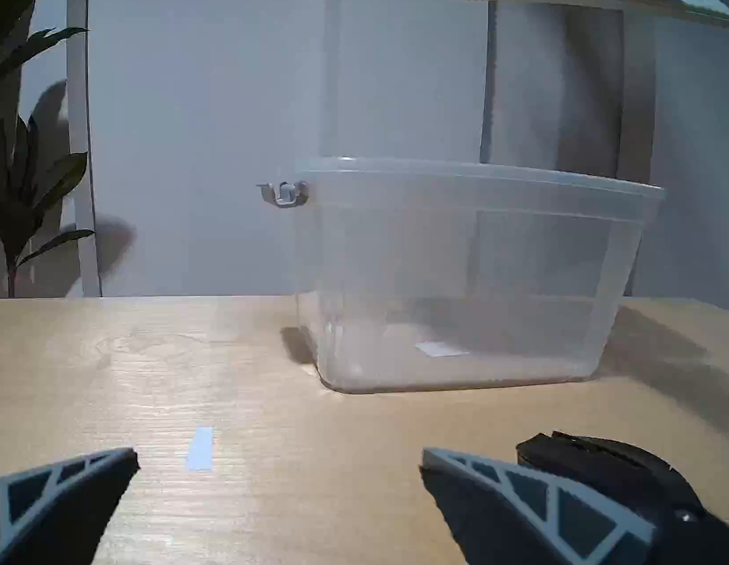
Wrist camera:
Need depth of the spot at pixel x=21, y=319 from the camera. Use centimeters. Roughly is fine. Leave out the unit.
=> 41
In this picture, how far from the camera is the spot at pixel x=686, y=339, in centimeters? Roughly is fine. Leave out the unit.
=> 52
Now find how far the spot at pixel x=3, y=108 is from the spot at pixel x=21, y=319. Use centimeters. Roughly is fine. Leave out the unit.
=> 107
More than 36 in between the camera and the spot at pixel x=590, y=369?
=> no
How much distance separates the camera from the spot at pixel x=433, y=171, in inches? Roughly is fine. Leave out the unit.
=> 11
